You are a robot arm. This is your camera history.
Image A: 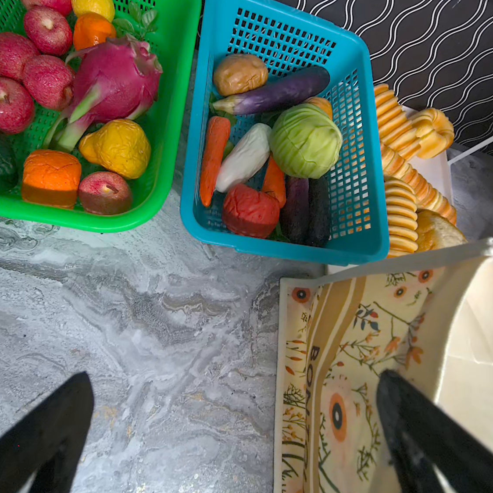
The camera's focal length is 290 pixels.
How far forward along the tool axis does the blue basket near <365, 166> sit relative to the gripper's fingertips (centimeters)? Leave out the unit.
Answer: 34.2
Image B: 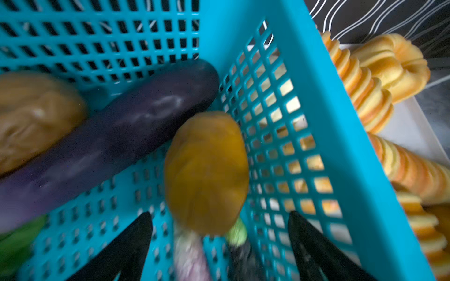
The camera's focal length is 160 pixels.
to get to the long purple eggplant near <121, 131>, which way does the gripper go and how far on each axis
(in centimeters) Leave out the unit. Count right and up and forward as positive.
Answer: [-6.6, 4.0, 3.5]
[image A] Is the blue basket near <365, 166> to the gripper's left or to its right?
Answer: right
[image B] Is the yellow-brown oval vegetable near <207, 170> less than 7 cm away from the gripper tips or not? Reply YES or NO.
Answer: YES.
